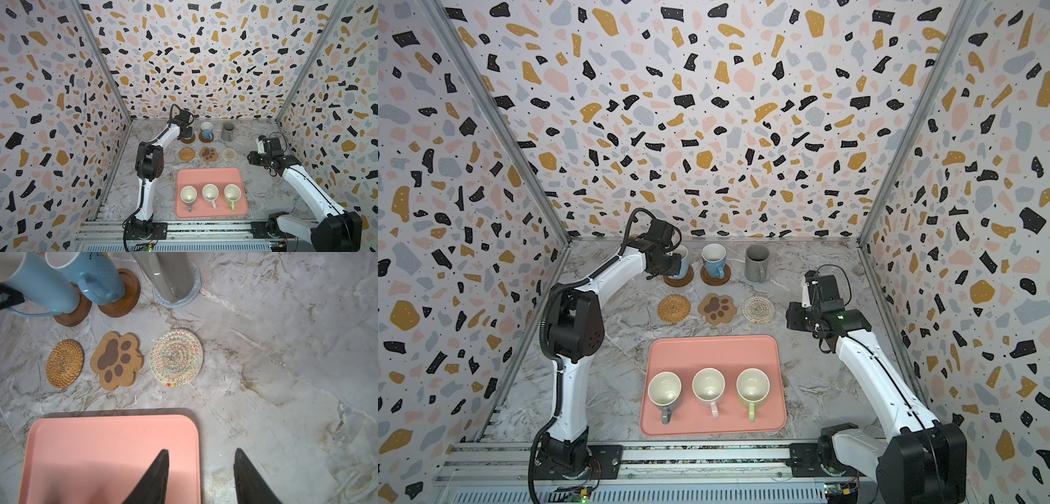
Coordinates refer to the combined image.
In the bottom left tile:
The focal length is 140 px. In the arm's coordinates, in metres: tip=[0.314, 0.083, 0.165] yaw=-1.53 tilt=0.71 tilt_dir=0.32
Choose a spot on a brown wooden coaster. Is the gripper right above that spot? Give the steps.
Brown wooden coaster: pixel (73, 312)
Going straight down, the gripper lands at: (222, 428)
Offset right in the picture ~ -0.349 m
Offset up in the picture ~ 0.235 m
Picture right, in the arm's axes = (cos(yaw), sin(yaw)) = (cos(-1.53), sin(-1.53)) = (0.041, -0.999)
Picture up, in the arm's axes = (-sin(yaw), cos(yaw)) = (0.999, 0.041)
Move = offset right * picture right + offset up * picture up = -0.349 * (0.041, -0.999) + 0.235 * (0.999, 0.041) = (0.220, 0.358) m
Goal = tip + move = (0.314, 0.083) + (0.220, 0.358) = (0.534, 0.441) m
Length of the move = sqrt(0.220**2 + 0.358**2) = 0.420 m
Lined up (within 0.02 m)? 0.420 >= 0.02, so no
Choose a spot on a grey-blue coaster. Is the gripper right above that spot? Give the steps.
Grey-blue coaster: pixel (195, 290)
Going straight down, the gripper lands at: (222, 428)
Offset right in the picture ~ -0.047 m
Offset up in the picture ~ 0.242 m
Picture right, in the arm's axes = (cos(yaw), sin(yaw)) = (cos(-1.53), sin(-1.53)) = (0.041, -0.999)
Picture up, in the arm's axes = (-sin(yaw), cos(yaw)) = (0.999, 0.041)
Move = offset right * picture right + offset up * picture up = -0.047 * (0.041, -0.999) + 0.242 * (0.999, 0.041) = (0.240, 0.057) m
Goal = tip + move = (0.314, 0.083) + (0.240, 0.057) = (0.554, 0.140) m
Length of the move = sqrt(0.240**2 + 0.057**2) = 0.247 m
Lined up (within 0.02 m)? 0.247 >= 0.02, so no
